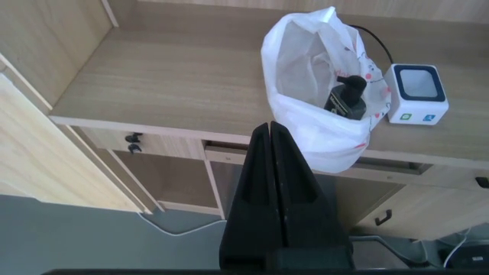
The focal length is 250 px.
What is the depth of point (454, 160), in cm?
48.0
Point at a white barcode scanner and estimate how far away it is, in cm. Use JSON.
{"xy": [418, 93], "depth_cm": 48.7}
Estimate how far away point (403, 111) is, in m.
0.486
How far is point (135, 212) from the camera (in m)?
1.131
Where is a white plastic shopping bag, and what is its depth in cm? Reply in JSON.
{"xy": [306, 131], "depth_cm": 42.1}
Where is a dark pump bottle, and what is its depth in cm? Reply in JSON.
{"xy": [348, 95], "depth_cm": 41.1}
